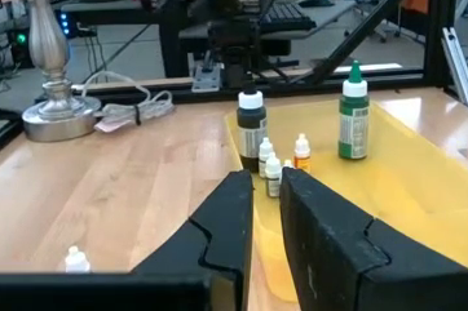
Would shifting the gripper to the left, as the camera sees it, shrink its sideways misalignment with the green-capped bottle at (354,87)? no
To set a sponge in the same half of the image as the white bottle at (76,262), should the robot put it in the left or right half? left
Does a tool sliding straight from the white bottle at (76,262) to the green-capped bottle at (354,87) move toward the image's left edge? no
